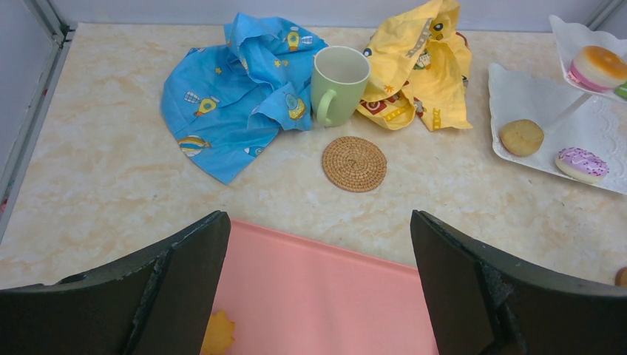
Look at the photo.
Compared with the fingertips, the pink tray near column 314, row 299 sits off to the side by 0.5 centimeters to the left.
The pink tray lies at roughly 37.1 centimeters from the camera.
The lateral offset of the blue cloth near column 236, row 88 from the gripper fingertips is 13.3 centimeters to the left.
The along-axis distance from the fingertips to the blue cloth works out to 35.6 centimeters.
